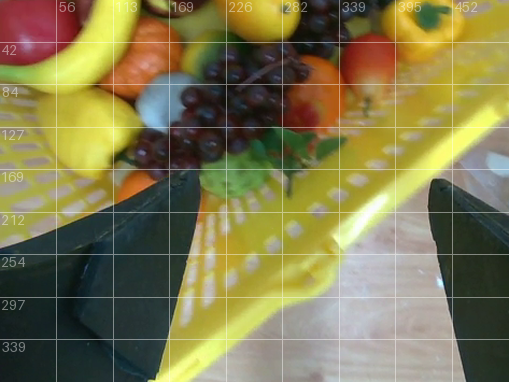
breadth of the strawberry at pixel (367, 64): 5.6 centimetres
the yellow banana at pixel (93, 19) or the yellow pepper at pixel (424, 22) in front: The yellow banana
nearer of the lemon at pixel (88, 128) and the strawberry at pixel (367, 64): The lemon
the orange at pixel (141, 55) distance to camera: 35.6 centimetres
